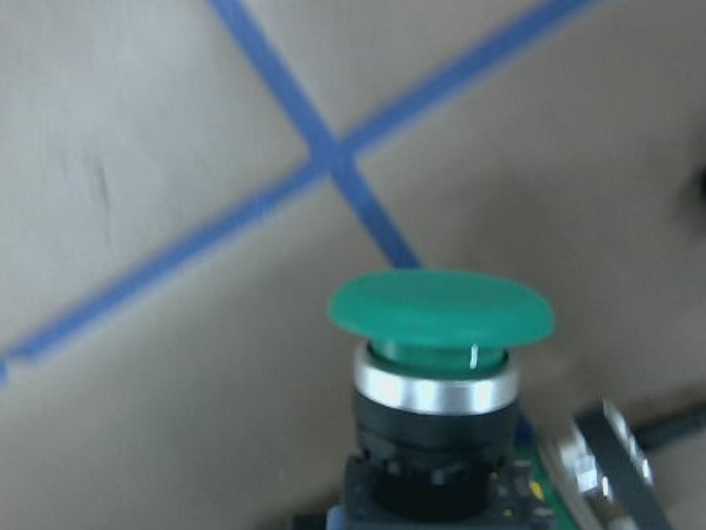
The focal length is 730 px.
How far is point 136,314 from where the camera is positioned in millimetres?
288

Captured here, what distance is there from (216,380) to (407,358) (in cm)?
16.9

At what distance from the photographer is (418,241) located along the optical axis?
269 mm

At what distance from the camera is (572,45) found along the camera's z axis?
0.245 meters

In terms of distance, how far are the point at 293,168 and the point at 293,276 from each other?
0.041m

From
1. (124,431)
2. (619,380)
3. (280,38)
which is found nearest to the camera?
(280,38)

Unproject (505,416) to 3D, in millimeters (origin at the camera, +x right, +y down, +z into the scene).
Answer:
(29, 29, 139)

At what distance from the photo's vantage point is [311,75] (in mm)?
255

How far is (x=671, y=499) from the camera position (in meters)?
0.292

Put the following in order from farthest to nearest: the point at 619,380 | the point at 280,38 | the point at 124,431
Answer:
1. the point at 124,431
2. the point at 619,380
3. the point at 280,38

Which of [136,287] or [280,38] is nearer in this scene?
[280,38]

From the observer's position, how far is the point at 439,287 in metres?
0.150

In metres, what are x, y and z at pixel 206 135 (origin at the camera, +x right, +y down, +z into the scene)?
(-0.052, -0.046, 0.265)

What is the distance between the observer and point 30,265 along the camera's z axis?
286 millimetres

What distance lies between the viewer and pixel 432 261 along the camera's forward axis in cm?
27.1

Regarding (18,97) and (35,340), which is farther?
(35,340)

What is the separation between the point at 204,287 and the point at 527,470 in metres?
0.167

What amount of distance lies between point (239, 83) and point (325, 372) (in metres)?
0.113

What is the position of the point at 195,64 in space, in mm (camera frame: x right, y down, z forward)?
(-55, -70, 258)

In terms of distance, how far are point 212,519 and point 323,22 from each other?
8.09 inches

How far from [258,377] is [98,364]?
0.215 feet

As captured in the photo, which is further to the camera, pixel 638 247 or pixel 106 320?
pixel 106 320

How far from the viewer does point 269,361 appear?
287 millimetres
